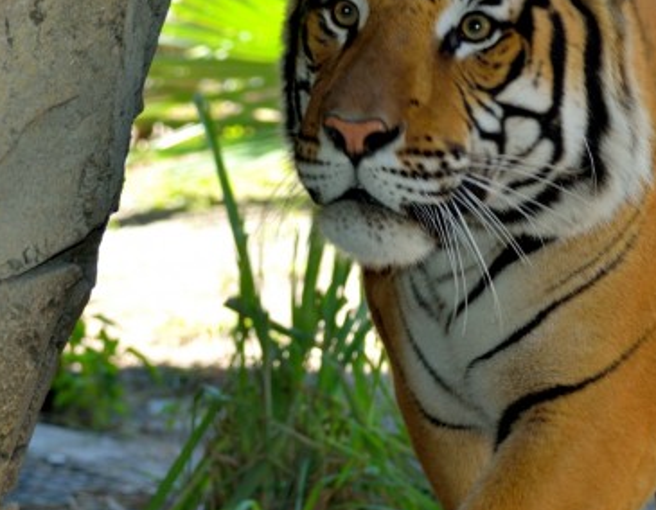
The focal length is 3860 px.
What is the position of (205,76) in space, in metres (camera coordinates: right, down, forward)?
(-0.46, -0.67, 14.51)

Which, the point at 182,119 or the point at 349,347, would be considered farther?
the point at 182,119

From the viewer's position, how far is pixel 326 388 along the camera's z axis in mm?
8514

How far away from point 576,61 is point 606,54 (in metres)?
0.07

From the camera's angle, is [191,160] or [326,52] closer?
[326,52]

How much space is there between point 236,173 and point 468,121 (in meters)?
9.08

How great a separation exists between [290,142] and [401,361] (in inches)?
17.9

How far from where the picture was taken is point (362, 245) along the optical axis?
224 inches

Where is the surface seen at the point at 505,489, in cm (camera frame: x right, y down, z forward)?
(26, 34, 566)

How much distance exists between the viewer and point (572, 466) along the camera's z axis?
570 centimetres

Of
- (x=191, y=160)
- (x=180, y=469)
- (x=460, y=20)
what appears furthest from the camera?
(x=191, y=160)

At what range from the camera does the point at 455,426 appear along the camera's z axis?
248 inches

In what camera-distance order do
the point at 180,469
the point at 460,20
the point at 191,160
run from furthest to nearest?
the point at 191,160
the point at 180,469
the point at 460,20

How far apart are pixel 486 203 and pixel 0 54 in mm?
1357

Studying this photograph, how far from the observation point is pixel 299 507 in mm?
8195

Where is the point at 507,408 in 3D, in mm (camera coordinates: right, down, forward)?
(275, 236, 5922)

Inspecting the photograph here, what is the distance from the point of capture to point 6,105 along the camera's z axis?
4.66 metres

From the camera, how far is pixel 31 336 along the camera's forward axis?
5066 millimetres

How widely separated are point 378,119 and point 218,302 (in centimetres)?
716

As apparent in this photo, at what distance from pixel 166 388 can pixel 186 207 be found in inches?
153

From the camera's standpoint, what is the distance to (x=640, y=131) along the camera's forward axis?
5978 mm

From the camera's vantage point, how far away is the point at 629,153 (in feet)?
19.5

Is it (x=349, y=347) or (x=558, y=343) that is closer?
(x=558, y=343)
